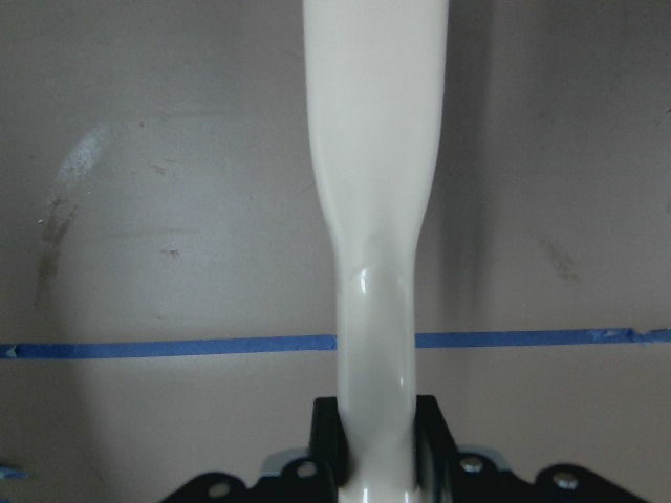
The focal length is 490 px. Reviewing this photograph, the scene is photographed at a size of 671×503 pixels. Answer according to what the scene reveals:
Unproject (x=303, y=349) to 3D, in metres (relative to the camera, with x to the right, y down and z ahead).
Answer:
(-0.018, 0.052, 0.259)

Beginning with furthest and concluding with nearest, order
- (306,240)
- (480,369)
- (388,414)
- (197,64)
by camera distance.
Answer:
1. (480,369)
2. (306,240)
3. (197,64)
4. (388,414)

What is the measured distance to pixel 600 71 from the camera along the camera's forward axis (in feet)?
0.719

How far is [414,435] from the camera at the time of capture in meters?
0.144

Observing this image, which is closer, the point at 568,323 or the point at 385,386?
the point at 385,386

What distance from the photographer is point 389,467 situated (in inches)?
5.61

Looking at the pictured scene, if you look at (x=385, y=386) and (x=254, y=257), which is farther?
(x=254, y=257)

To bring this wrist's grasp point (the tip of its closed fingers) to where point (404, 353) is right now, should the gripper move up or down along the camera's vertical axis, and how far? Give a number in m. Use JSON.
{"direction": "up", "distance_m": 0.027}

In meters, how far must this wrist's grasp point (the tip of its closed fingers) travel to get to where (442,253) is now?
0.109

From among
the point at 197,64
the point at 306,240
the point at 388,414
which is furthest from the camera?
the point at 306,240

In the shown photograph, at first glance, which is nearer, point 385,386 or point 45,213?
point 385,386

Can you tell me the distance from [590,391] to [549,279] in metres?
0.073

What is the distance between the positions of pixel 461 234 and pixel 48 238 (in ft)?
0.671

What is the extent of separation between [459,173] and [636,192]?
87 millimetres

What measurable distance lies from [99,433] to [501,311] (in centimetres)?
23.1

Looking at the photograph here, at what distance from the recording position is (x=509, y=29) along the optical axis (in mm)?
214

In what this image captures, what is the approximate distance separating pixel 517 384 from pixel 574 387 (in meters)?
0.032

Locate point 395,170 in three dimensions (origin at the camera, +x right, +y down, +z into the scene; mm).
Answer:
(17, -24, 145)

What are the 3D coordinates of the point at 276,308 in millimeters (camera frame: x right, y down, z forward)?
(-32, 30, 252)

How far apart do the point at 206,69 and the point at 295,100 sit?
4.2 centimetres

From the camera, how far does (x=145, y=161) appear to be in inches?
9.06

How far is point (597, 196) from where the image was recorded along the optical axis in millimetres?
236

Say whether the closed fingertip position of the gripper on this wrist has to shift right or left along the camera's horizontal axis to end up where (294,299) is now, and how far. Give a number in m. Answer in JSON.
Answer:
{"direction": "left", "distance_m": 0.034}

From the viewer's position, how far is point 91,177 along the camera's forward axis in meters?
0.232

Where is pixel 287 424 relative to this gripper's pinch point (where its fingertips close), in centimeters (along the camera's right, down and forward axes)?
(-4.0, 3.9, 11.2)

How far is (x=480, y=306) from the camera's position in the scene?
252 millimetres

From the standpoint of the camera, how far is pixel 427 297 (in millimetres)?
250
